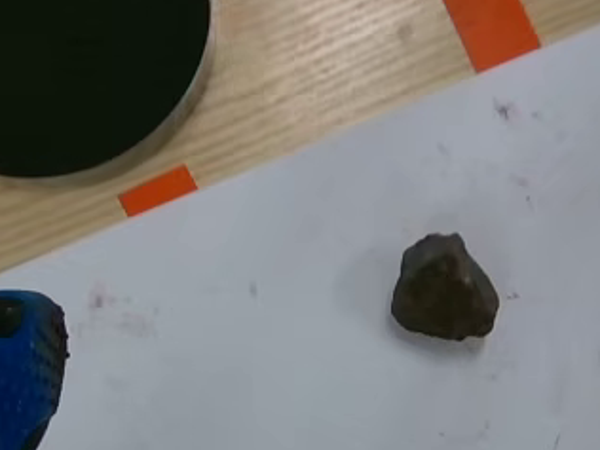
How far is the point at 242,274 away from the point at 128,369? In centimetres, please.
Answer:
~3.8 centimetres
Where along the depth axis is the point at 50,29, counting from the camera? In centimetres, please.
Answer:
The point at 50,29 sits about 20.7 centimetres away.
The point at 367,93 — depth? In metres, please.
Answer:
That's 0.207 metres.
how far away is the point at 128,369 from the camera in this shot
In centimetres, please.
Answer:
19.0 centimetres, roughly.
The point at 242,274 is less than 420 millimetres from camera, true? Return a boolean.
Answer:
true
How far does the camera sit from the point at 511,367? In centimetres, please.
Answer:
That's 19.2 centimetres.
